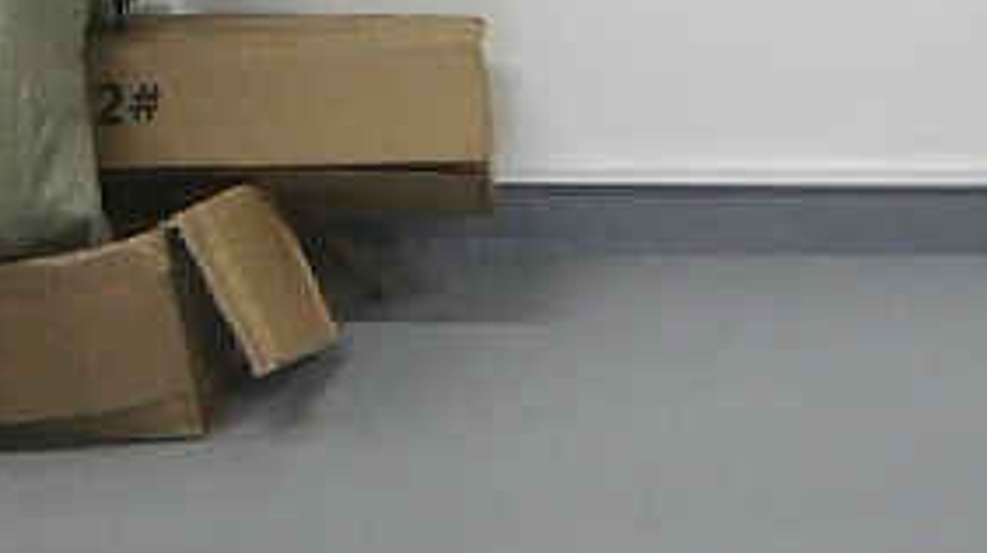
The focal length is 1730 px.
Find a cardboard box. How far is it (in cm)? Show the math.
Position in the image: (348, 113)
Edge pixels: (289, 206), (291, 17)
Span in pixels = √((291 - 289)² + (206 - 17)²) = 189 px
Physical span ≈ 25.1 cm
Distance from the camera = focal length · physical span / span in pixels = 1730 · 25.1 / 189 = 229.8 cm
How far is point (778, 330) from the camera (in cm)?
229.8
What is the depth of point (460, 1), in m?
2.357
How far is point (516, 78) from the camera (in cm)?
241.0
